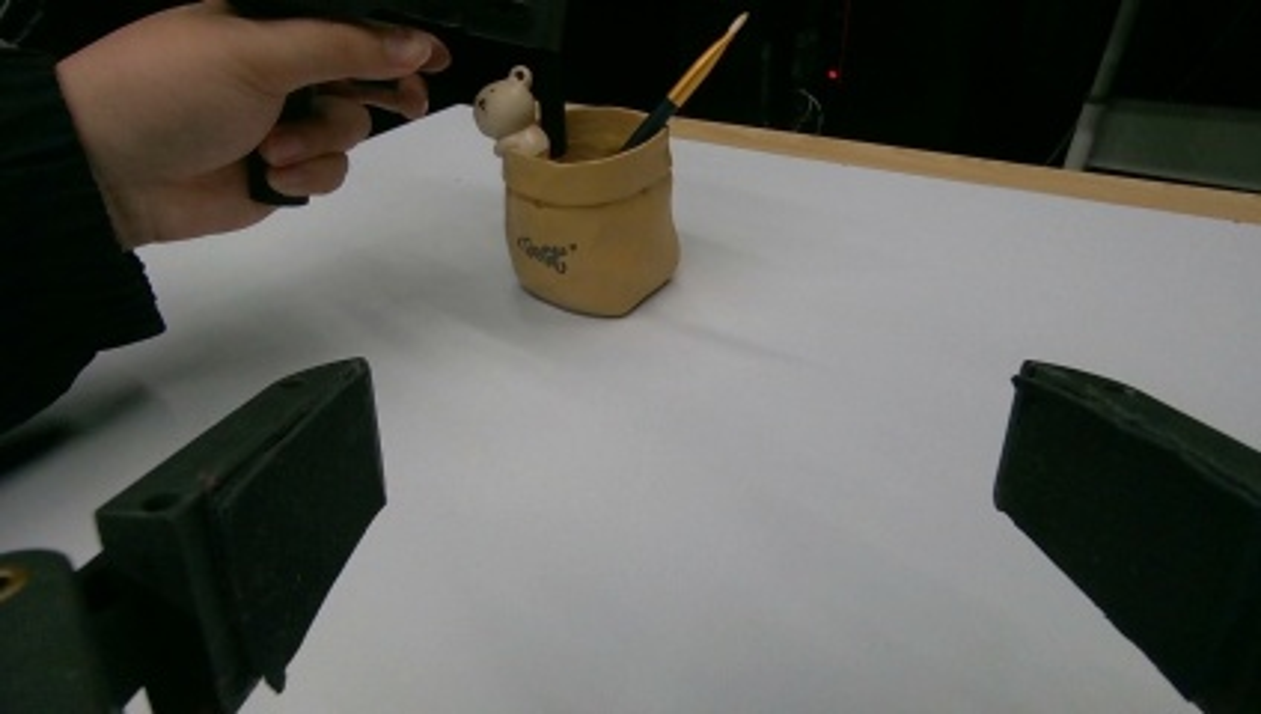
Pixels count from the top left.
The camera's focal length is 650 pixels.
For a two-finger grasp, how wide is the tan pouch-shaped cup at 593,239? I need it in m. 0.075
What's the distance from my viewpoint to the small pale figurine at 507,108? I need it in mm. 271
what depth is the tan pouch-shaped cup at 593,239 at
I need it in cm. 27.9
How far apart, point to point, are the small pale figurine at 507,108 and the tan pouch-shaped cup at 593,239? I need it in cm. 6.5
